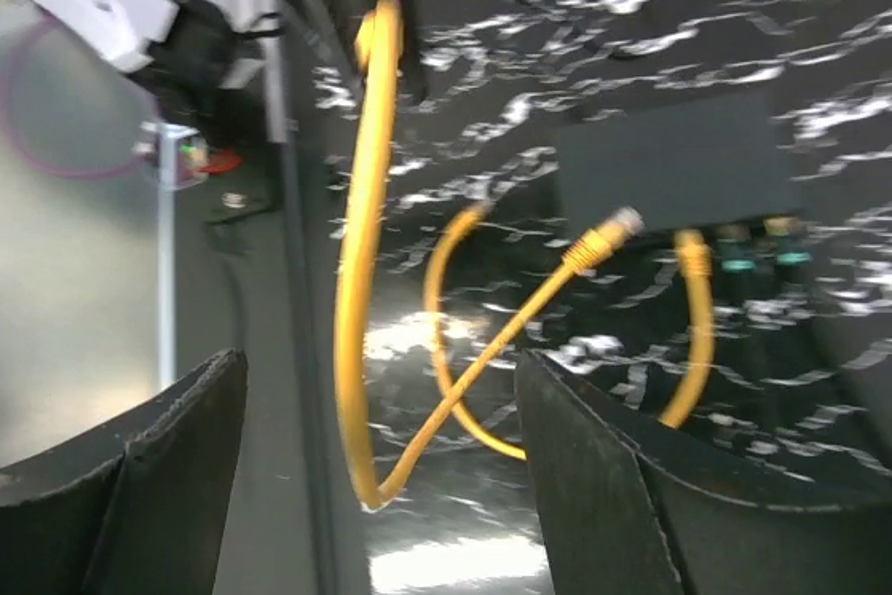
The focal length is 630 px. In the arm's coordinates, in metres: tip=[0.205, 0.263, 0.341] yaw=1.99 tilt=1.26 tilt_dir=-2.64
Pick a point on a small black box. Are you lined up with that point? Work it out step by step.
Small black box: pixel (694, 165)
Where the gripper would land, going straight down: (505, 474)
Error right in the picture ≈ 0.157 m
Error up in the picture ≈ 0.210 m
Picture right, in the arm's axes = (cos(yaw), sin(yaw)) = (cos(1.99), sin(1.99)) = (-0.407, 0.913)
Picture up, in the arm's axes = (-sin(yaw), cos(yaw)) = (-0.913, -0.407)
Move = error right × picture right + error up × picture up = 0.157 × (-0.407, 0.913) + 0.210 × (-0.913, -0.407) = (-0.256, 0.058) m
Target = tip + move = (0.205, 0.263) + (-0.256, 0.058) = (-0.051, 0.321) m
Distance to move = √((-0.256)² + 0.058²) = 0.262 m
Lined up (within 0.02 m)? 0.262 ≥ 0.02, so no
